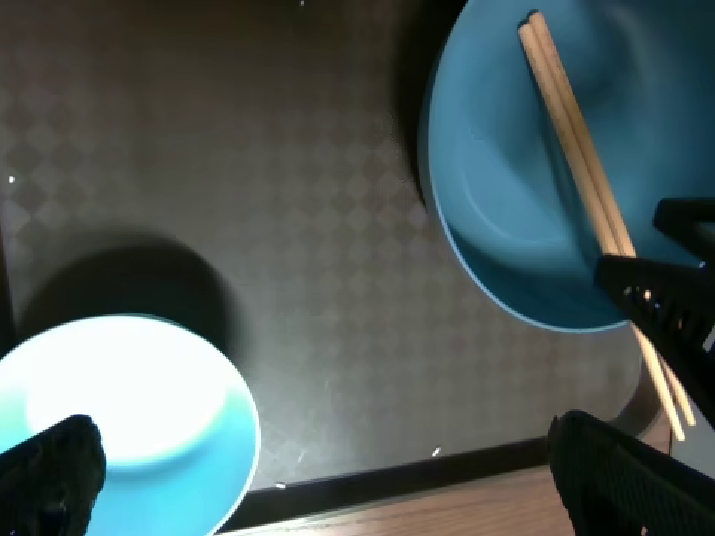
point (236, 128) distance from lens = 9.2 in.
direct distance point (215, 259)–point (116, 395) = 3.3 in.
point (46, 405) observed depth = 8.8 in.
